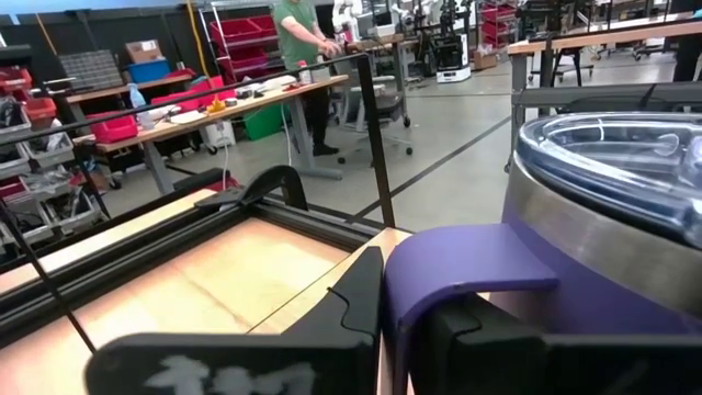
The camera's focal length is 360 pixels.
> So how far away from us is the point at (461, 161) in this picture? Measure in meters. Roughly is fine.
~2.76 meters
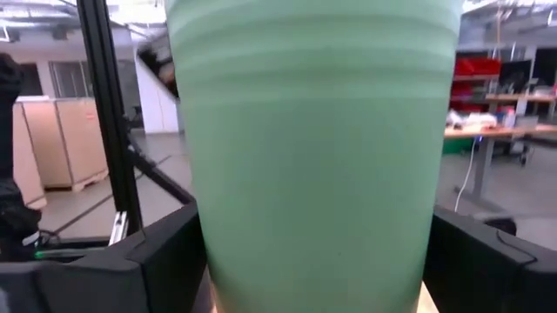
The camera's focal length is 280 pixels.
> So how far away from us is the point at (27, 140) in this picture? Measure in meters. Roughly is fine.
~2.93 meters
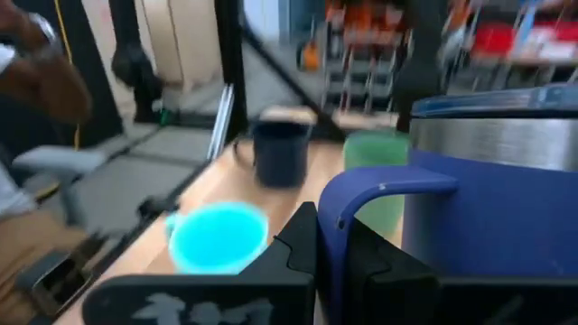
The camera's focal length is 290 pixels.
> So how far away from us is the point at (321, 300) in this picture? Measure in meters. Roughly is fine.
~0.08 meters
